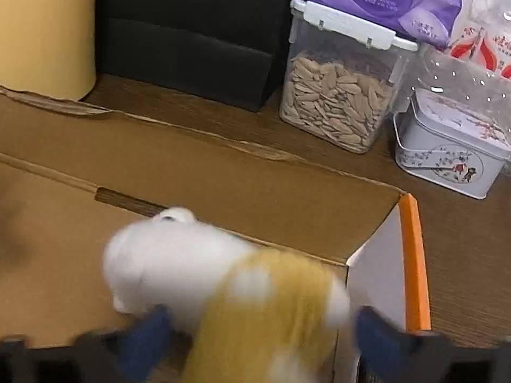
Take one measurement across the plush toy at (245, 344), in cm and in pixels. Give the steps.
Actual size ≈ 5.1 cm
Opposite edges: (197, 332), (322, 364)
Size in the image = sqrt((322 - 197)^2 + (364 - 332)^2) = 129 px
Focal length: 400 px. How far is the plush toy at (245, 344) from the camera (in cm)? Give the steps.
Depth = focal length * actual size / size in the image = 400 * 5.1 / 129 = 15.8 cm
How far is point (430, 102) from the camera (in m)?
0.351
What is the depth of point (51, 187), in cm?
25.5
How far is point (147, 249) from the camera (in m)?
0.176
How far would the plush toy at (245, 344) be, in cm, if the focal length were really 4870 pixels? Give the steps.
Depth = focal length * actual size / size in the image = 4870 * 5.1 / 129 = 192.5 cm
